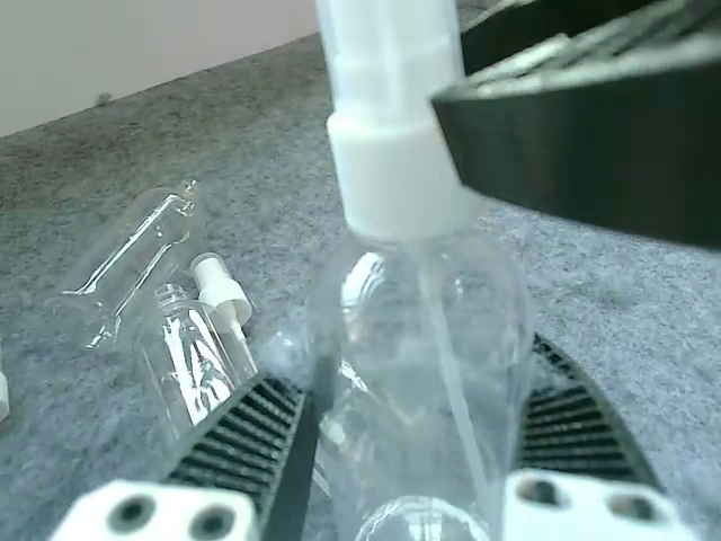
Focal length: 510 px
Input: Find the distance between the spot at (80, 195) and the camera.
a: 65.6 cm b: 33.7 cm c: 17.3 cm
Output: b
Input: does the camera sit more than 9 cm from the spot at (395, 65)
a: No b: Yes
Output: a
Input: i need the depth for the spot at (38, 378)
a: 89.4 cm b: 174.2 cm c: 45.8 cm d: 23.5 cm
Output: d
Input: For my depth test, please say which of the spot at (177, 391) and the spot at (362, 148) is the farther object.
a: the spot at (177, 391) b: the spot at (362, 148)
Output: a
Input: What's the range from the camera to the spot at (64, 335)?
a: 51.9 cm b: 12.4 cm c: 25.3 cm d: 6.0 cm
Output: c
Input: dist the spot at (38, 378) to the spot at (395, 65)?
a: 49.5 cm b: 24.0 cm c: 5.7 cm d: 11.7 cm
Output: b
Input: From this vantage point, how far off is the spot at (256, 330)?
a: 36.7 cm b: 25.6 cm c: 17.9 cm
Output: b
